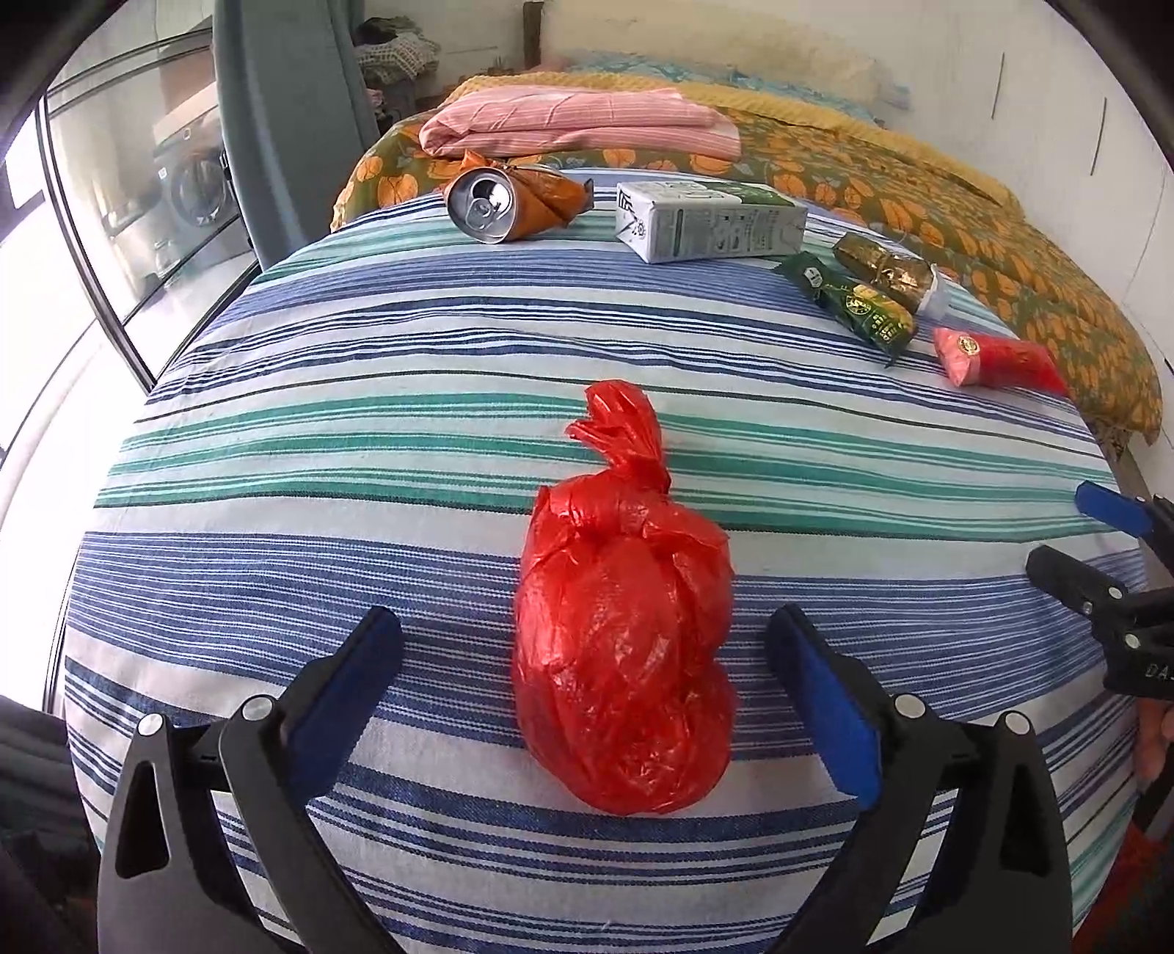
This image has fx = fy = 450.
Input: Depth reading at the tied red plastic bag at x=624, y=646?
a) 18 mm
b) 78 mm
c) 38 mm
d) 160 mm
Output: b
Input: How wide is the tied red plastic bag at x=624, y=646, so I know how far to open the claw?
a) 19 mm
b) 71 mm
c) 30 mm
d) 46 mm
Output: d
Input: Give an estimate of the distance between the milk carton at x=705, y=221 and the striped round table at x=367, y=412.
a) 201 mm
b) 92 mm
c) 440 mm
Output: a
Input: Depth comparison between the gold wrapper at x=892, y=272 and the green snack packet at x=855, y=305: which is farther?
a) the gold wrapper
b) the green snack packet
Output: a
Input: So how far away from us is the milk carton at x=705, y=221 in this picture?
a) 115 mm
b) 212 mm
Output: b
Input: How far does the camera sit from the crushed orange can at x=507, y=202?
a) 222 mm
b) 138 mm
Output: a
